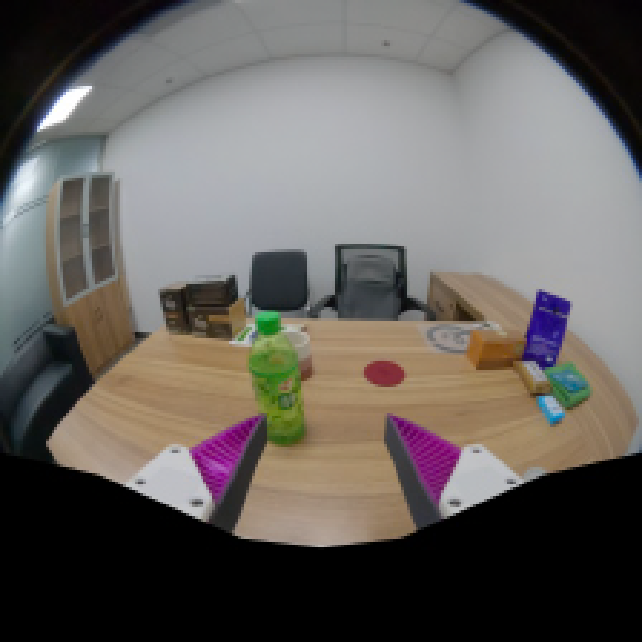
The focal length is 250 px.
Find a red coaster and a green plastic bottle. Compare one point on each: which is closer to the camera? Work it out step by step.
Red coaster: pixel (379, 374), depth ~ 50.6 cm
Green plastic bottle: pixel (273, 356), depth ~ 28.5 cm
Compare the depths: 28.5 < 50.6
Closer: green plastic bottle
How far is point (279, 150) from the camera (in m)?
1.473
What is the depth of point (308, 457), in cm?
32.1
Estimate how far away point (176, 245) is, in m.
1.793
